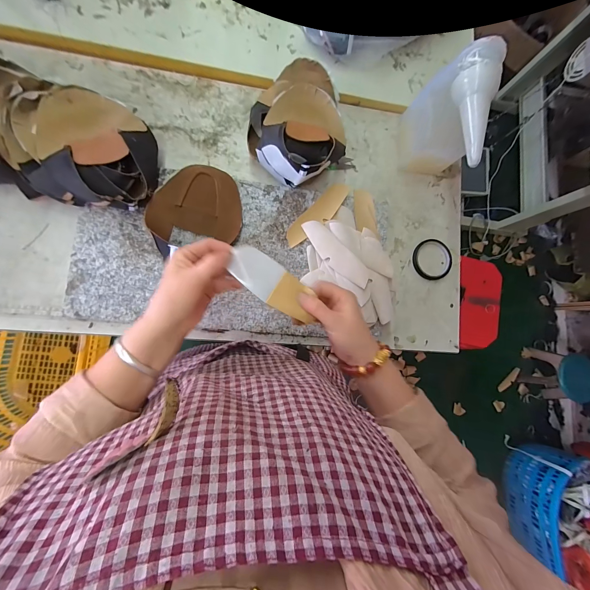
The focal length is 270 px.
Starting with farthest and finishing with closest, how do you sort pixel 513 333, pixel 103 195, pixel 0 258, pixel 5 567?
pixel 513 333
pixel 0 258
pixel 103 195
pixel 5 567

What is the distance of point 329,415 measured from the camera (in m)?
0.220

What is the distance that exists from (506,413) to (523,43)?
194.7cm

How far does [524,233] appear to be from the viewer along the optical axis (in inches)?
58.91

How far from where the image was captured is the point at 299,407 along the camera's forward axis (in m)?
0.220

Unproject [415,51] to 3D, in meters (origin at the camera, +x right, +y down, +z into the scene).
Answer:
(0.285, -0.575, 0.634)

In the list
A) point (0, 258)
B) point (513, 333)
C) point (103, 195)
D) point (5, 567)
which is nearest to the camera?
point (5, 567)

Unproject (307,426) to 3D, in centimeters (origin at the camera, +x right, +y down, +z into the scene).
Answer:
(0.9, 9.7, 19.9)

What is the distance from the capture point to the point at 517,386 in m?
1.408

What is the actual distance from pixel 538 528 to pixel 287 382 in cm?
166.8

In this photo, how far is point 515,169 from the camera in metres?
1.377

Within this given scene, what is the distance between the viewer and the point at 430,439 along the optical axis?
30.9 centimetres

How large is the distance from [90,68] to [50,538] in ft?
2.518

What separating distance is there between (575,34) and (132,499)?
6.747 feet

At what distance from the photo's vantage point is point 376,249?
0.541 meters

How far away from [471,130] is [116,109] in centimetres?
61.5

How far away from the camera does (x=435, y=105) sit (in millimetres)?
508

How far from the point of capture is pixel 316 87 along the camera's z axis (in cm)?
55.0

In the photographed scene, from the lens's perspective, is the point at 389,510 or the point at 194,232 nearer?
the point at 389,510

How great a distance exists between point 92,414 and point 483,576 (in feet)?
1.075

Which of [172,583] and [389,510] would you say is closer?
[172,583]

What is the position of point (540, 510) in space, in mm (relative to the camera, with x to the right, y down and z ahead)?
(1052, 925, 1153)

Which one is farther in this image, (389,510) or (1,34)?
(1,34)
